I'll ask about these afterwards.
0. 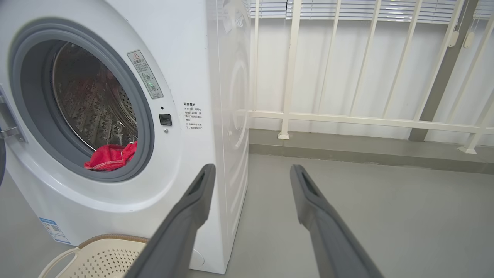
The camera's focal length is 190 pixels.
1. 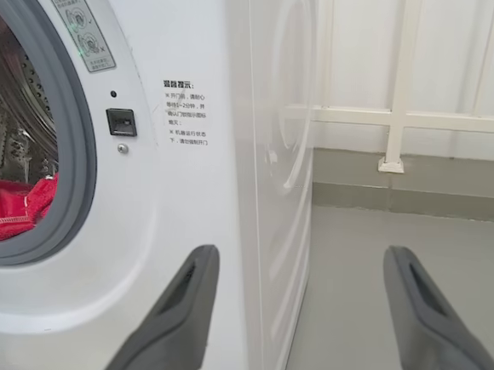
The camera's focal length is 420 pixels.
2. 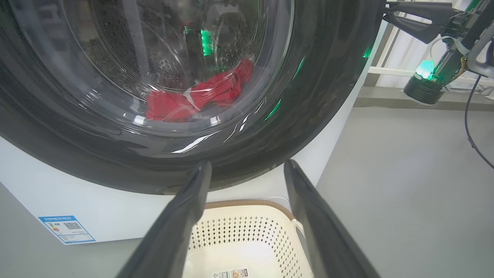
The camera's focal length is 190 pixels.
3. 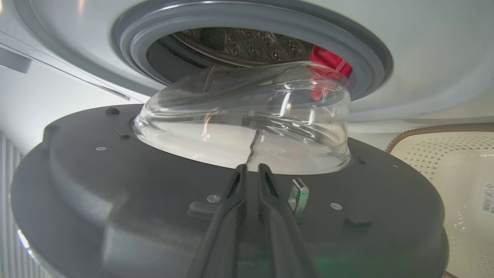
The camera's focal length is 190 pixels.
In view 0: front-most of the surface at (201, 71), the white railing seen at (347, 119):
the surface at (201, 71)
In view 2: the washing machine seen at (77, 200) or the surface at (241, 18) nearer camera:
the surface at (241, 18)
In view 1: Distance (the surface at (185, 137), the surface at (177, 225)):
3.1 inches
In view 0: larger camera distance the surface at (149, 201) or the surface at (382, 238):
the surface at (382, 238)
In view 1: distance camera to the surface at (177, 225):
13.9 inches
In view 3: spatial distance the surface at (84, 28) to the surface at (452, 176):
23.3 inches
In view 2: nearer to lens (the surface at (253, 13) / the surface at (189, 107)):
the surface at (253, 13)
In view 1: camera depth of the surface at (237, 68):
11.9 inches
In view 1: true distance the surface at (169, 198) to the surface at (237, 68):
4.5 inches
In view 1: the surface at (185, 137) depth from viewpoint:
12.4 inches
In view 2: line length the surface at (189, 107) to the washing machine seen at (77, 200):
10.8 inches
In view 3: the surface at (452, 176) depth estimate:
13.4 inches
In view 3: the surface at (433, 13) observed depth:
4.0 inches
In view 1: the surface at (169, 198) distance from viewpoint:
13.5 inches
